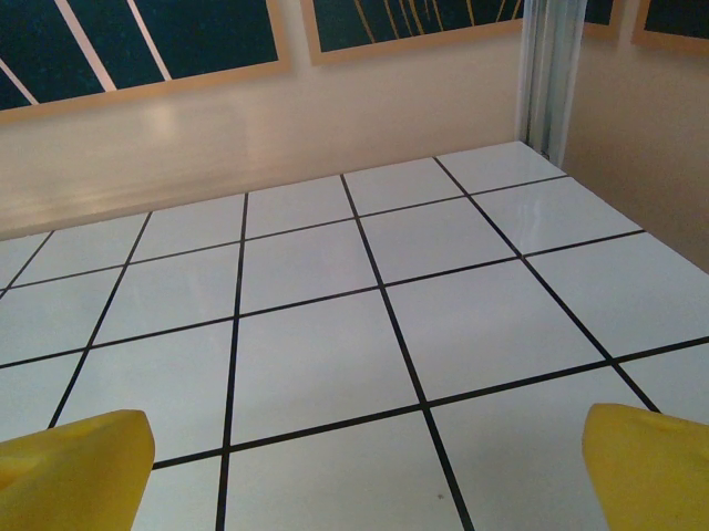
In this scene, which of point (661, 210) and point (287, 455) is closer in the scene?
point (287, 455)

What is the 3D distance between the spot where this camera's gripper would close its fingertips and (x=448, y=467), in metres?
0.12

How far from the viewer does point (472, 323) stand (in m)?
0.26

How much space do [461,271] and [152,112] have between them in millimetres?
340

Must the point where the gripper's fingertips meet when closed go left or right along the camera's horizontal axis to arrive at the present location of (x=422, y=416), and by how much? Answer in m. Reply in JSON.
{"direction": "right", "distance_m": 0.031}

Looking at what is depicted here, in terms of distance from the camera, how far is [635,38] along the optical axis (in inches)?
14.03

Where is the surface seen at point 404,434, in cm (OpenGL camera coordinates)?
(2.4, -7.8, -20.7)

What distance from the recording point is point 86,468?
7.4 cm

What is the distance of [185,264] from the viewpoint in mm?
355

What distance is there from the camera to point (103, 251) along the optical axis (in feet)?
1.28

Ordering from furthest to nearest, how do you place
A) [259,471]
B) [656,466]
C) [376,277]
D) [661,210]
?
[661,210], [376,277], [259,471], [656,466]

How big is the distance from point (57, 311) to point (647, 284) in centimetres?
40.8

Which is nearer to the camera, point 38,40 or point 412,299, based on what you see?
point 412,299

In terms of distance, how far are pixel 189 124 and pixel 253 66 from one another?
0.09 metres

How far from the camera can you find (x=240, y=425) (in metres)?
0.22

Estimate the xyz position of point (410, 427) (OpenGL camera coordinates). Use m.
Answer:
(0.027, -0.075, -0.209)

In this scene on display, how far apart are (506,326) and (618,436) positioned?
0.18m

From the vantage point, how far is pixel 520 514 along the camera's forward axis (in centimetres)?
17.1

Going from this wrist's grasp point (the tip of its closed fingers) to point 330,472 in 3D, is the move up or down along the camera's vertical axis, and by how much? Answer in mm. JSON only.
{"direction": "down", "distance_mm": 57}

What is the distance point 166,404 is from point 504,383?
7.15 inches

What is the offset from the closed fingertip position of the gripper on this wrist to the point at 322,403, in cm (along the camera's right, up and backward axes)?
(-1.8, -3.5, -13.4)

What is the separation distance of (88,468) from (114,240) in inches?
15.04

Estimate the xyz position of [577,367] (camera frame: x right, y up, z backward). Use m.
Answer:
(0.115, -0.050, -0.224)

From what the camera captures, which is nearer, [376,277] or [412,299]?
[412,299]

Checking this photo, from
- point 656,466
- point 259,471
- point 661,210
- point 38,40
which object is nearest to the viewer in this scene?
point 656,466

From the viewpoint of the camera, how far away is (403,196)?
0.40 meters

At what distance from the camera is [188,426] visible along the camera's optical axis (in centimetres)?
22.6
